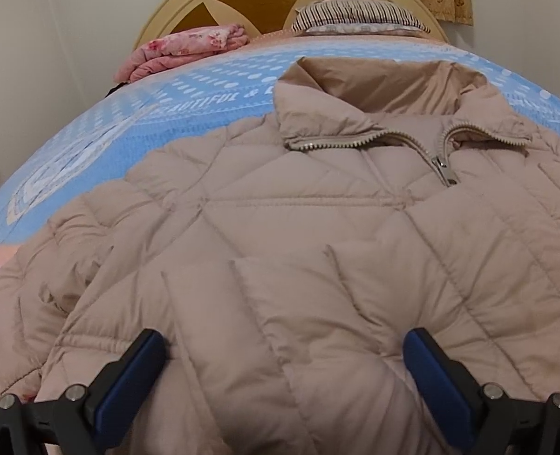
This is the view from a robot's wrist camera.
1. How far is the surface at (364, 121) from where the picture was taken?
approx. 216 mm
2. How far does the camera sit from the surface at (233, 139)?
approx. 239 mm
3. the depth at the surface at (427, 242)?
approx. 115 mm
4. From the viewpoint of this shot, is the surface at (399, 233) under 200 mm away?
yep
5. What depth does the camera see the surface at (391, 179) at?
approx. 171 mm
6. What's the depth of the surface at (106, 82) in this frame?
approx. 1542 mm
